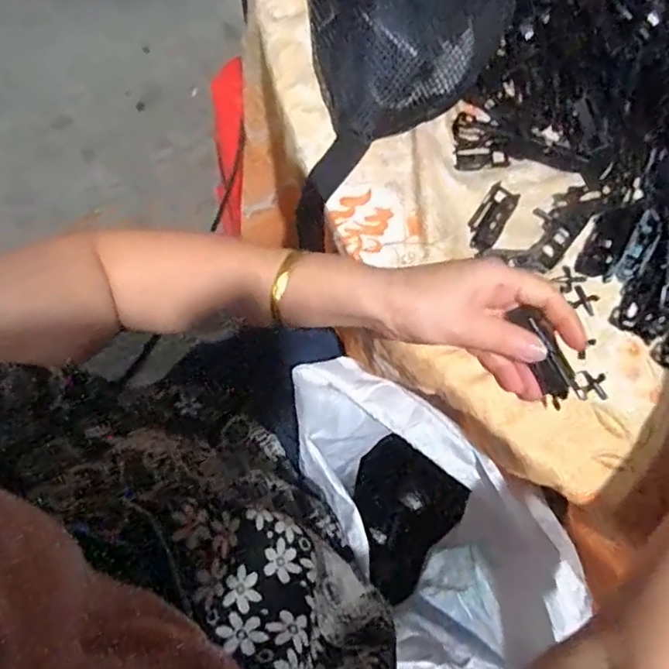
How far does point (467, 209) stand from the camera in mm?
407

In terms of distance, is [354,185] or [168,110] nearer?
[354,185]

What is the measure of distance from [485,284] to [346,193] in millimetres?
130

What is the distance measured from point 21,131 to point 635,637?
143.2 centimetres

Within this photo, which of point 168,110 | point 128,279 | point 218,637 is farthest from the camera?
point 168,110

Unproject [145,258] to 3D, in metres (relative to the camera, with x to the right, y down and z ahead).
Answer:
(-0.128, -0.052, 0.390)

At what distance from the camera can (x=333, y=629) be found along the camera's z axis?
0.378 meters

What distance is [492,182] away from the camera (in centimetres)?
41.2

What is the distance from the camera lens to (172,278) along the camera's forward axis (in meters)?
0.395

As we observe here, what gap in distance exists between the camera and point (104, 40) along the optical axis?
1325 mm

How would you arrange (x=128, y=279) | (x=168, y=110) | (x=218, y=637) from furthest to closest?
1. (x=168, y=110)
2. (x=128, y=279)
3. (x=218, y=637)

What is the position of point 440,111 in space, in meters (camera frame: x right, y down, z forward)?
(0.078, -0.164, 0.423)

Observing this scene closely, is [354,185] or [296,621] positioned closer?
[296,621]

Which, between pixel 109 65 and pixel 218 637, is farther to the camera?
pixel 109 65

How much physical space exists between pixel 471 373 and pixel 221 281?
0.596 ft

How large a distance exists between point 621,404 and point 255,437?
0.316m

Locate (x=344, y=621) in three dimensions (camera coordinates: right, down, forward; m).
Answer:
(0.007, 0.195, 0.392)

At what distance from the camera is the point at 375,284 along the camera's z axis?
0.352 meters

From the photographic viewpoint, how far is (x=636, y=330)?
1.273 ft

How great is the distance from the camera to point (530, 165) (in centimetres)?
41.5

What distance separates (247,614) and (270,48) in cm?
39.3

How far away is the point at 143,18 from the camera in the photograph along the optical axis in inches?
52.27

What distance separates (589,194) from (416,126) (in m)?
0.133
